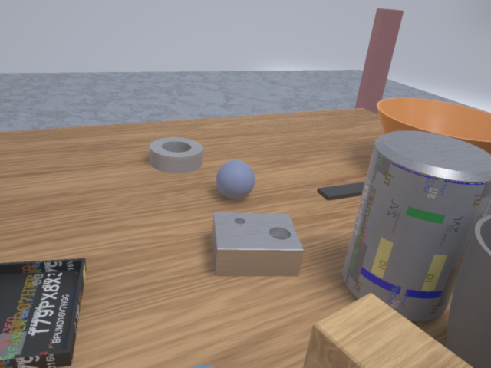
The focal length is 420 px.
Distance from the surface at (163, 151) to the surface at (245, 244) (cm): 18.7
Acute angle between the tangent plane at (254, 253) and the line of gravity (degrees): 2
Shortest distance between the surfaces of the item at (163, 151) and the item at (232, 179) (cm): 4.8
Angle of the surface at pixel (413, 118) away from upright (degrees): 30
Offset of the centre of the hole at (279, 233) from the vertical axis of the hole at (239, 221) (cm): 3.3
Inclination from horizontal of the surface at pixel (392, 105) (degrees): 65
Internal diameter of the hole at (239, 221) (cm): 0.9
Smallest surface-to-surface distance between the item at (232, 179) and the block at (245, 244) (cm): 5.1
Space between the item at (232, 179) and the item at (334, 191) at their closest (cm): 7.2
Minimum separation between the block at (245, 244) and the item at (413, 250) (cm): 3.1
